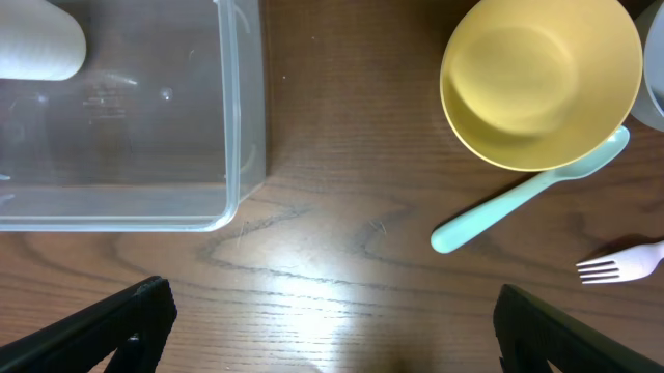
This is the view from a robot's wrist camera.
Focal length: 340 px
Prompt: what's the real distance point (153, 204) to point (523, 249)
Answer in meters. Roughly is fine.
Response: Best guess: 0.32 m.

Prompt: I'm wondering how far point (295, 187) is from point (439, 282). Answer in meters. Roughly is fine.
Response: roughly 0.15 m

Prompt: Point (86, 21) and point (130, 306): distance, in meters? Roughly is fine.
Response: Straight line: 0.31 m.

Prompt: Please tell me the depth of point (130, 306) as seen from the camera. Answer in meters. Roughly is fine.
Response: Looks like 0.08 m.

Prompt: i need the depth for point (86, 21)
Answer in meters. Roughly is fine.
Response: Around 0.28 m.

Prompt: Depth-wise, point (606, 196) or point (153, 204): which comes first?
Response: Should be point (606, 196).

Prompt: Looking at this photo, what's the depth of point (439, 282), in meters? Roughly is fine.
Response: 0.28 m.

